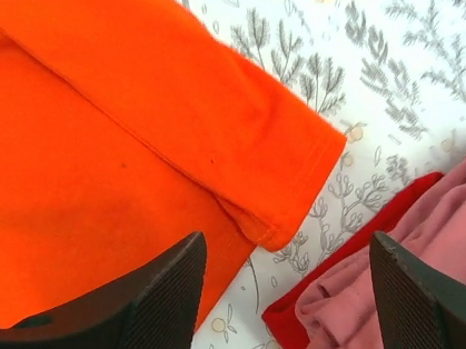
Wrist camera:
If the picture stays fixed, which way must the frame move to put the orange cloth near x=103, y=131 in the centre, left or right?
left
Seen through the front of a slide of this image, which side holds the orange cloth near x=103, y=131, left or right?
left
